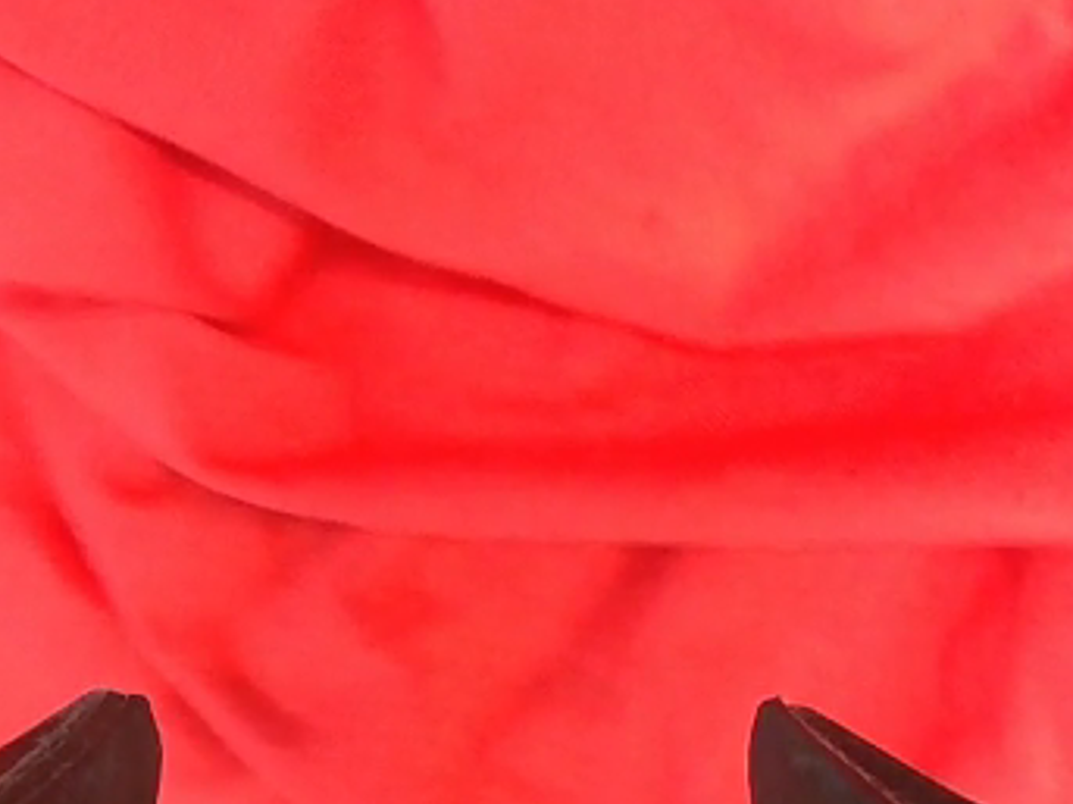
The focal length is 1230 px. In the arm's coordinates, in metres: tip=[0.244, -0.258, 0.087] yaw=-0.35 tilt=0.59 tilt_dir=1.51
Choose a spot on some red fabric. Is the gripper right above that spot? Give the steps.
Red fabric: pixel (445, 305)
Going straight down, the gripper lands at: (531, 555)
Gap right in the image ≈ -0.014 m
Gap up in the image ≈ 0.044 m
Image right, in the arm's axes = (cos(yaw), sin(yaw)) = (cos(-0.35), sin(-0.35)) = (0.939, -0.343)
Image up, in the arm's axes = (-sin(yaw), cos(yaw)) = (0.343, 0.939)
Move = gap right × image right + gap up × image up = -0.014 × (0.939, -0.343) + 0.044 × (0.343, 0.939) = (0.002, 0.046) m
Target = tip + move = (0.244, -0.258) + (0.002, 0.046) = (0.246, -0.212) m
Distance to move = √(0.002² + 0.046²) = 0.046 m
Lined up (within 0.02 m)? 0.046 ≥ 0.02, so no
